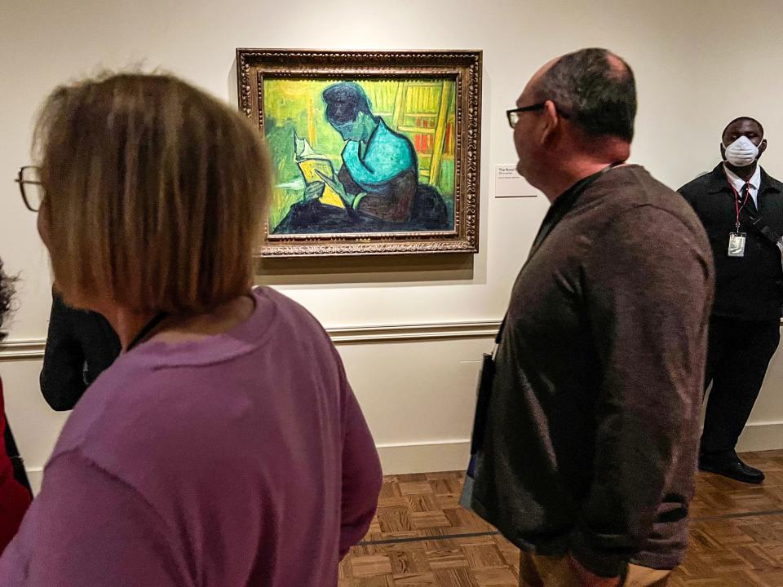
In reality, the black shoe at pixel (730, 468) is 0.1 m wide.
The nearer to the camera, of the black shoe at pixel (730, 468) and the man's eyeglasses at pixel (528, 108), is the man's eyeglasses.
